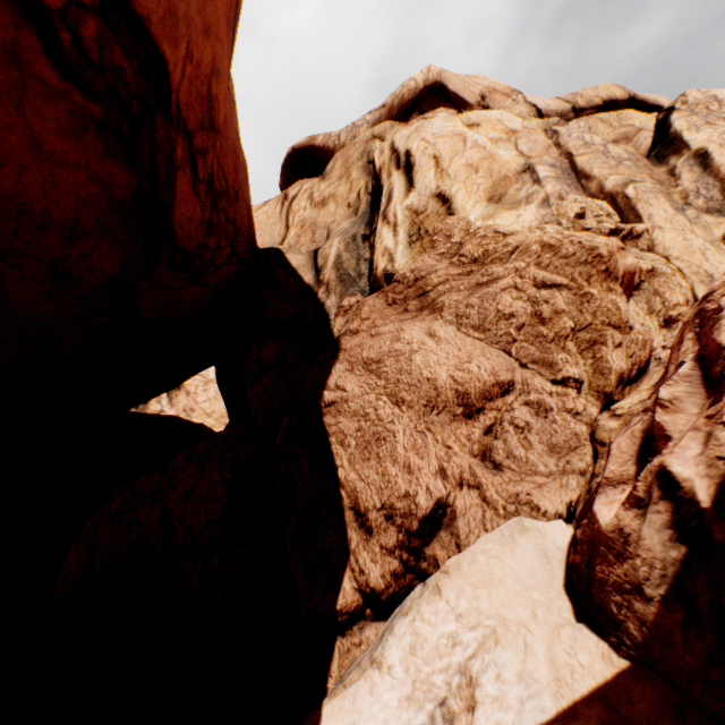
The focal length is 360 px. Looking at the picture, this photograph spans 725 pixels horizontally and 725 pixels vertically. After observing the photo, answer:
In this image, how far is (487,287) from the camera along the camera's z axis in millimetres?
4363

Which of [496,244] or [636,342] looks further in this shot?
[496,244]

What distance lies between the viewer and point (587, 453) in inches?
145

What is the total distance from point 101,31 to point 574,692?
695cm

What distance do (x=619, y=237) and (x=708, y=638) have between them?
212 inches

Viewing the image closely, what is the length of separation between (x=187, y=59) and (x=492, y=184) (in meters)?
4.98

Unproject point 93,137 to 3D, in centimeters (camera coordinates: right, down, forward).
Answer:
(-308, -258, 415)

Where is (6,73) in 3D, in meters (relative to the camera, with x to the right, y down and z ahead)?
(-3.31, -2.69, 3.37)

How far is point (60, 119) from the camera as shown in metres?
3.84

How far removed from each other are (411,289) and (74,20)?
4.62 m

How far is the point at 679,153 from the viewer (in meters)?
7.22

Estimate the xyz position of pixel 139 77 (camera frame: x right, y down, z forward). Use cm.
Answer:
(-266, -341, 434)

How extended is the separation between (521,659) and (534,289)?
345 cm

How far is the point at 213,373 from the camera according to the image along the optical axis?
3481cm

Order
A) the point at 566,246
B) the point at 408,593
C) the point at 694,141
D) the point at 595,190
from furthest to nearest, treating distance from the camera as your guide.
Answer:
the point at 694,141, the point at 595,190, the point at 566,246, the point at 408,593

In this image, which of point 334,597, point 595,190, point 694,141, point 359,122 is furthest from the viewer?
point 359,122

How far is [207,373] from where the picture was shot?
34281 mm

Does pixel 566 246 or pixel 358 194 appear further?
pixel 358 194

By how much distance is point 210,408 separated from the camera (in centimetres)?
3109

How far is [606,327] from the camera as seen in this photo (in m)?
3.81

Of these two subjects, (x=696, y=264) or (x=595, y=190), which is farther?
(x=595, y=190)

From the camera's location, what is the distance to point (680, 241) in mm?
5277

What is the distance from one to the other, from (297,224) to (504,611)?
8929 millimetres
